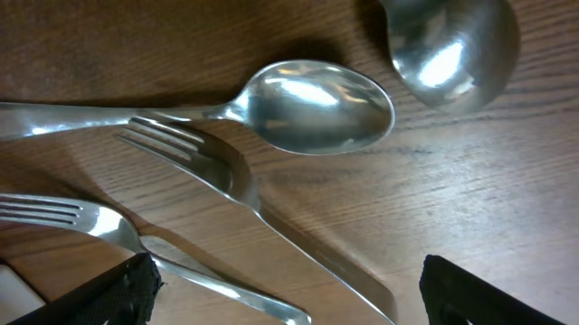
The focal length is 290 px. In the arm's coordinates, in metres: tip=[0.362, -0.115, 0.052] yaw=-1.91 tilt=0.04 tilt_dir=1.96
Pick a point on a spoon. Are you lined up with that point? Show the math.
Spoon: at (453, 36)
Where the gripper would land: (291, 177)
Error right in the picture ≈ 0.064 m
Error up in the picture ≈ 0.067 m
Picture right, in the arm's axes = (cos(yaw), sin(yaw)) = (cos(-1.91), sin(-1.91)) = (-0.333, -0.943)
Picture up, in the arm's axes = (-sin(yaw), cos(yaw)) = (0.943, -0.333)
Move = error right × picture right + error up × picture up = 0.064 × (-0.333, -0.943) + 0.067 × (0.943, -0.333) = (0.042, -0.083) m
Target = tip + move = (0.362, -0.115) + (0.042, -0.083) = (0.404, -0.198) m
Distance to move = √(0.042² + (-0.083)²) = 0.093 m
Lined up (within 0.02 m)? 0.093 ≥ 0.02, so no
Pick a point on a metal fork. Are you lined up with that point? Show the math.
Metal fork: at (81, 216)
Where the gripper would land: (291, 177)
Error right in the picture ≈ -0.115 m
Error up in the picture ≈ -0.025 m
Picture right, in the arm's axes = (cos(yaw), sin(yaw)) = (cos(-1.91), sin(-1.91)) = (-0.333, -0.943)
Picture up, in the arm's axes = (-sin(yaw), cos(yaw)) = (0.943, -0.333)
Move = error right × picture right + error up × picture up = -0.115 × (-0.333, -0.943) + (-0.025) × (0.943, -0.333) = (0.015, 0.117) m
Target = tip + move = (0.362, -0.115) + (0.015, 0.117) = (0.377, 0.002) m
Distance to move = √(0.015² + 0.117²) = 0.118 m
Lined up (within 0.02 m)? 0.118 ≥ 0.02, so no
